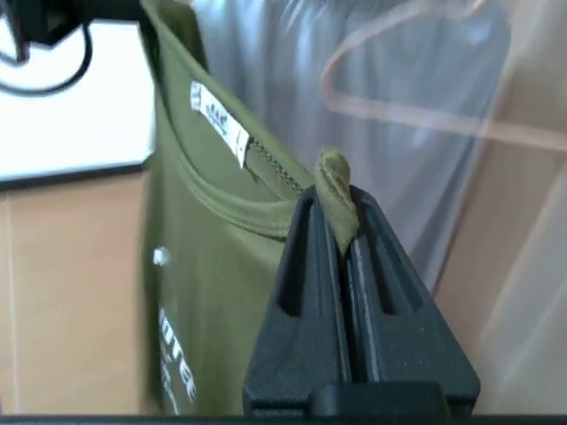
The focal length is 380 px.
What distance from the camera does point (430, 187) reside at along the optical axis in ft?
1.918

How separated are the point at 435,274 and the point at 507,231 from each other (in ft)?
0.493

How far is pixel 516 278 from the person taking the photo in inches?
20.28

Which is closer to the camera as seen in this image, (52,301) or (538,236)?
(538,236)

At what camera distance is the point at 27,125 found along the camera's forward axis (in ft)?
5.025

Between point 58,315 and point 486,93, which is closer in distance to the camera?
point 486,93

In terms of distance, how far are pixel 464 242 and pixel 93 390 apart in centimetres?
90.7

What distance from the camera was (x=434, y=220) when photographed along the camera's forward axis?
598 mm

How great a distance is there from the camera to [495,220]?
1.695ft

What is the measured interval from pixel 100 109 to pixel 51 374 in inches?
42.14

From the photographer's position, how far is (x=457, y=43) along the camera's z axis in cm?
48.8

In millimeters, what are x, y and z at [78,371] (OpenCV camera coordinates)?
(-512, 399, 976)

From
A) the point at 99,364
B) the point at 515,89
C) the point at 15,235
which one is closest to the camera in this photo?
the point at 515,89

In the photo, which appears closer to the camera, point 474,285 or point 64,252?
point 474,285

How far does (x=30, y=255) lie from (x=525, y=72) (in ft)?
4.902

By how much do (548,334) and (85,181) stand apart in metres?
1.749

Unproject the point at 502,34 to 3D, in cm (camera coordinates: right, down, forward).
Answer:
(26.7, -21.7, 44.2)

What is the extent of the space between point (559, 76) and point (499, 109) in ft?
0.245

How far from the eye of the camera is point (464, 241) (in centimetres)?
56.5

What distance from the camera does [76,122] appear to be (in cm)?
160.0

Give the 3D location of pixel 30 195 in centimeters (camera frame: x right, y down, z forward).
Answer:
(-104.2, -7.1, 162.2)

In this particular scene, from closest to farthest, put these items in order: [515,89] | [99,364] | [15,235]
1. [515,89]
2. [99,364]
3. [15,235]

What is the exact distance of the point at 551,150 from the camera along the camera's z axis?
1.438ft
